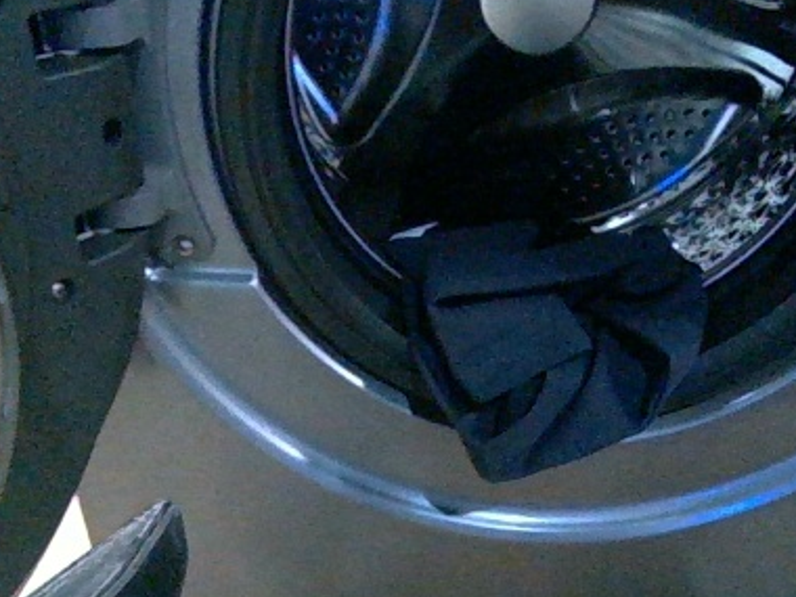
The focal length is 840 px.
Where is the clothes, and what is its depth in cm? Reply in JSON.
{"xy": [549, 355], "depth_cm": 47.4}
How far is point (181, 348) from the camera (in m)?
0.472
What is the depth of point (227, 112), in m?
0.400
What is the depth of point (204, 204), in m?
0.430
